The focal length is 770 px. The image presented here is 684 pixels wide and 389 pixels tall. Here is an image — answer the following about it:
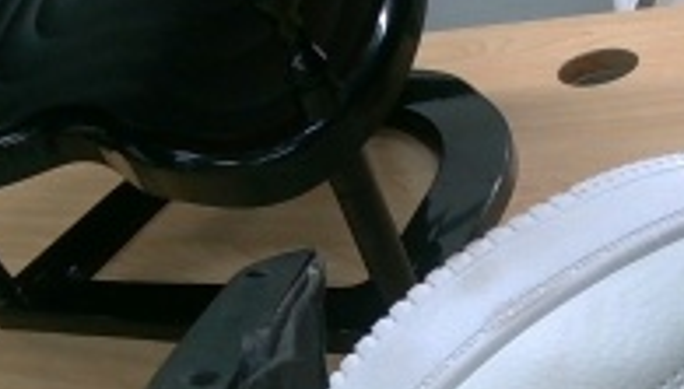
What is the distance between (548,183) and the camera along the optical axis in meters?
0.368

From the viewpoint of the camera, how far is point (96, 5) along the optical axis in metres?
0.374

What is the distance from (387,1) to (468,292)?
14.8 cm

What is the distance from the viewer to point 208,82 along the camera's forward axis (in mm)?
299

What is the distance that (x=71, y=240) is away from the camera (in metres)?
0.472

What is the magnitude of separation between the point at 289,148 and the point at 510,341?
0.133m

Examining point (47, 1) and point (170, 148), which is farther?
point (47, 1)

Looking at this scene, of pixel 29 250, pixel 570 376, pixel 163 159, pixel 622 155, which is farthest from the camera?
pixel 29 250

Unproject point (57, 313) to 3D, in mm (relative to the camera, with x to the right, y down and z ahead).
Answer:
(-142, 62, 413)

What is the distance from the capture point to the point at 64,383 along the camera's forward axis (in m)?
0.374

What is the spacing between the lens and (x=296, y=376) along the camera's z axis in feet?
0.301

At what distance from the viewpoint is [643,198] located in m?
0.157

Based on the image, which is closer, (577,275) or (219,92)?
(577,275)

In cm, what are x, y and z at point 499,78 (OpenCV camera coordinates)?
(10.1, -7.3, 48.3)

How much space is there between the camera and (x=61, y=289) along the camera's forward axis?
43.0 centimetres

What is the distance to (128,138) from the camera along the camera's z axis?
0.300m

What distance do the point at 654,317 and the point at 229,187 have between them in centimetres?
16.5

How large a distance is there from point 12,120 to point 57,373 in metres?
0.121

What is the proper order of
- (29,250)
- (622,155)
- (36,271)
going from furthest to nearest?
(29,250), (36,271), (622,155)

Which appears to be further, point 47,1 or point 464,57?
point 464,57

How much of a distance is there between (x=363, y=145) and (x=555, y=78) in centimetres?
23.8

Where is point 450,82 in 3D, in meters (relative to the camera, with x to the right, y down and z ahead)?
(0.068, -0.069, 0.473)

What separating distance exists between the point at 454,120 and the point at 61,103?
201 millimetres
